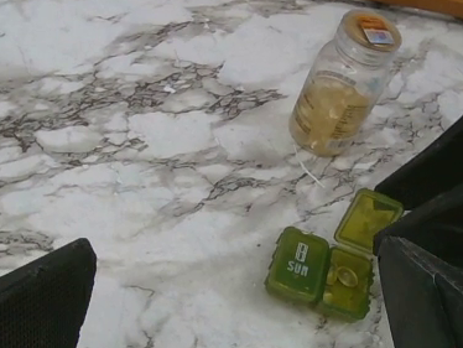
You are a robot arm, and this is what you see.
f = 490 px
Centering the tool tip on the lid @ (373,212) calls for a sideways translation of 7.1 centimetres right.
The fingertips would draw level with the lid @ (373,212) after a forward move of 8.2 centimetres.
